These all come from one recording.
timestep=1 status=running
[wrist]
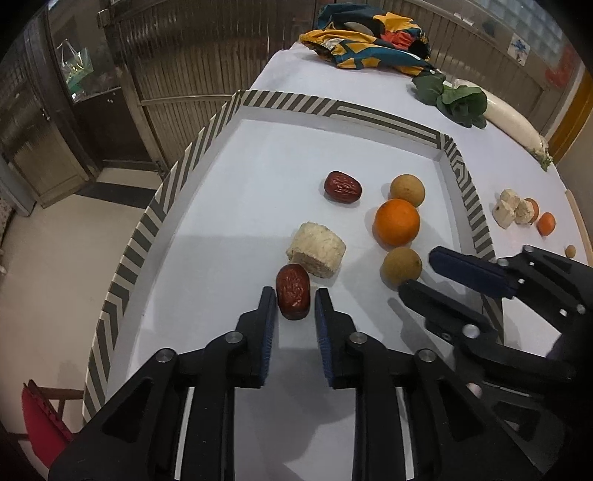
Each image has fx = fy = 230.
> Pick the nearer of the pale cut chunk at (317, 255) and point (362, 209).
It looks like the pale cut chunk at (317, 255) is nearer.
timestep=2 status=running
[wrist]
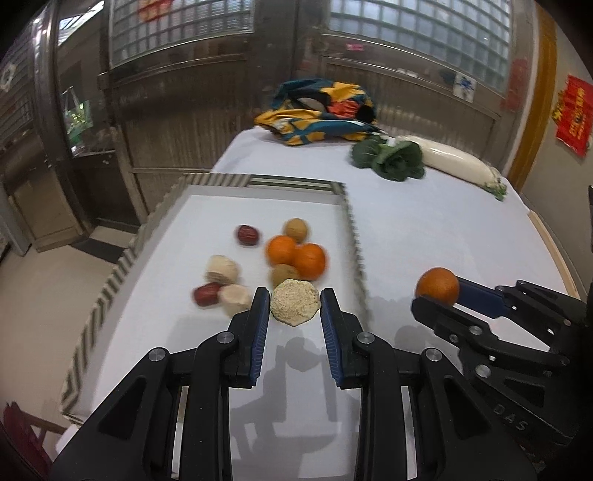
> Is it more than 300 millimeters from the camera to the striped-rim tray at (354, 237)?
Nope
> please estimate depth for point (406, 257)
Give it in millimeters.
The depth is 249 millimeters.
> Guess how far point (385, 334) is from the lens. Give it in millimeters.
Point (385, 334) sits about 180 millimeters away.
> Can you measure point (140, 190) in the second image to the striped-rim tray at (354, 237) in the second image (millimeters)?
1105 millimeters or so.
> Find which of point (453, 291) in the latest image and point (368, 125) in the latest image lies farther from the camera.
Looks like point (368, 125) in the latest image.
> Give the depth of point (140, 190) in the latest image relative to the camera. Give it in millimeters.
I'd say 929 millimeters.
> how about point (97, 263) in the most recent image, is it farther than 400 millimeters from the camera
Yep
